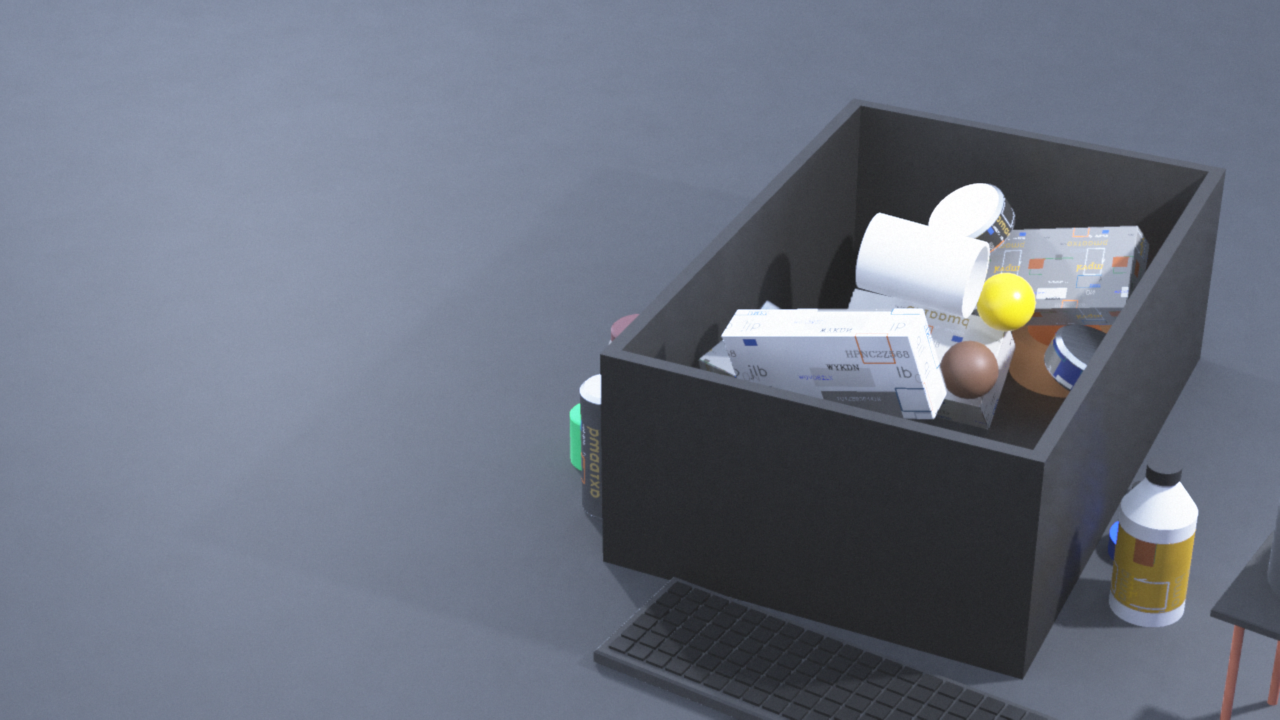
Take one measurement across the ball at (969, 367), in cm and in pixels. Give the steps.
Actual size ≈ 5.5 cm
Edges: (962, 342), (978, 397)
Size in pixels = √((978 − 962)² + (397 − 342)²) = 57 px
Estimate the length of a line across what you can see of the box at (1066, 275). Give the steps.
Actual size ≈ 9.8 cm
Edges: (1066, 228), (1067, 324)
Size in pixels = √((1067 − 1066)² + (324 − 228)²) = 96 px
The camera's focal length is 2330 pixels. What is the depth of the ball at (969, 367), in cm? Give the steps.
Depth = focal length × actual size ÷ size in pixels = 2330 × 5.5 ÷ 57 = 224.8 cm
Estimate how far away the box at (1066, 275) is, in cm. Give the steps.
Depth = focal length × actual size ÷ size in pixels = 2330 × 9.8 ÷ 96 = 237.9 cm
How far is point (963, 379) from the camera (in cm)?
223.5
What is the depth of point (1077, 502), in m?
2.031
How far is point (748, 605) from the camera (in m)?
2.055
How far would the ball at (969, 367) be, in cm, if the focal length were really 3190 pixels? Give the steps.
Depth = focal length × actual size ÷ size in pixels = 3190 × 5.5 ÷ 57 = 307.8 cm
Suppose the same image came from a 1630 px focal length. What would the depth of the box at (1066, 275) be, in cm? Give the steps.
Depth = focal length × actual size ÷ size in pixels = 1630 × 9.8 ÷ 96 = 166.4 cm
